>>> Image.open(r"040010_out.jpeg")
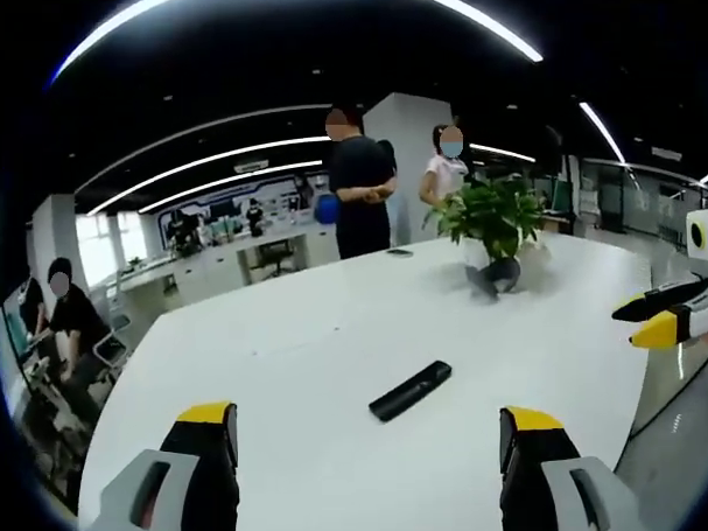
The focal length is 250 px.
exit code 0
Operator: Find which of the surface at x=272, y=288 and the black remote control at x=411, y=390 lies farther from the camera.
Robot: surface at x=272, y=288
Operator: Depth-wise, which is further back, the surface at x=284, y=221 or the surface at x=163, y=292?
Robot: surface at x=284, y=221
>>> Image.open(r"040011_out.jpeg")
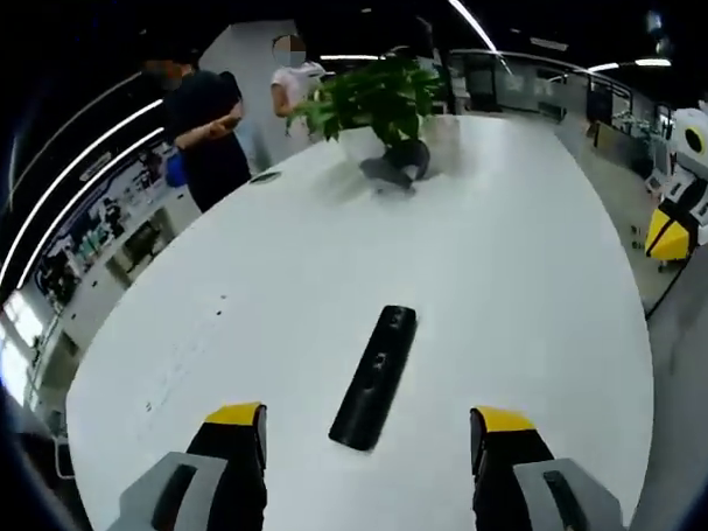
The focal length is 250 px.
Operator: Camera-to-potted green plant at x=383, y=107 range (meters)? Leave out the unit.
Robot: 0.453
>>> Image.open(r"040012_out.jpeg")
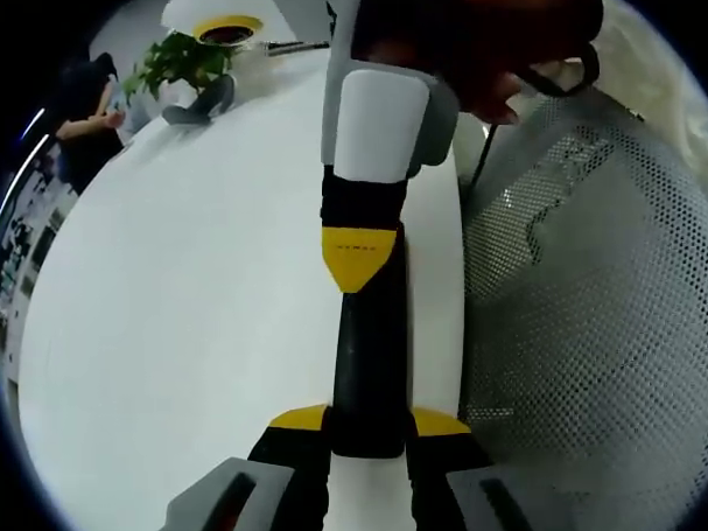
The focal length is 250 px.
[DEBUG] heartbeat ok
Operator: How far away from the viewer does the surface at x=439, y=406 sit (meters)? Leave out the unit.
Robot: 0.118
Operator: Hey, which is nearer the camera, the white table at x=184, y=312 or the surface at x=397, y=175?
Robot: surface at x=397, y=175
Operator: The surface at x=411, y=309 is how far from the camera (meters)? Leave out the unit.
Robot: 0.151
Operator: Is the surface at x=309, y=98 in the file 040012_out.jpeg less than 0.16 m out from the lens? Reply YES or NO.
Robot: NO
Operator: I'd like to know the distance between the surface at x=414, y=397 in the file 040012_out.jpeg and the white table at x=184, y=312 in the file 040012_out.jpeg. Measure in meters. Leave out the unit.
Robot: 0.177
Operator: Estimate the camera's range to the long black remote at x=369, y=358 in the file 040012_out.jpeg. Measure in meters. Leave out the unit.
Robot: 0.127
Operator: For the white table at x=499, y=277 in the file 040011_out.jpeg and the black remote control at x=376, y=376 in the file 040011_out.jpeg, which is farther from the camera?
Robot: white table
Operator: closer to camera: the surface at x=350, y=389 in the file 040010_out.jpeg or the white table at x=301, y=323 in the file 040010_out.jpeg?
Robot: surface at x=350, y=389 in the file 040010_out.jpeg
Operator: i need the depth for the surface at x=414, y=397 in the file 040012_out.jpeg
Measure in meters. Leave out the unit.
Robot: 0.123
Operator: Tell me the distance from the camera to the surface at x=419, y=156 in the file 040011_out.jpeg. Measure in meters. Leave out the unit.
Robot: 0.502
